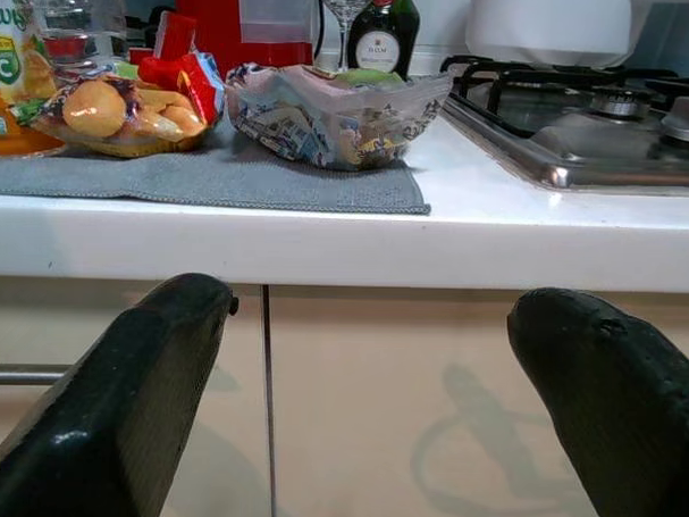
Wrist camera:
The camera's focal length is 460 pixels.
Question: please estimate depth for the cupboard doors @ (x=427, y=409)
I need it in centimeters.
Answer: 27.5

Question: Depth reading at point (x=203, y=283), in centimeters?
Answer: 9.3

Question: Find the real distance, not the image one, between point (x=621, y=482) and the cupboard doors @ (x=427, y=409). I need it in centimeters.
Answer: 21.1

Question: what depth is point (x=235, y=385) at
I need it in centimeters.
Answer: 26.2

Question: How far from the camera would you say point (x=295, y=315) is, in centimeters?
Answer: 23.9

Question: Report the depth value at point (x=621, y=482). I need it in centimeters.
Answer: 7.1

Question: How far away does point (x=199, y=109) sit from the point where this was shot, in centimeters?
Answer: 24.7

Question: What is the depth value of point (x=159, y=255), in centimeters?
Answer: 20.1

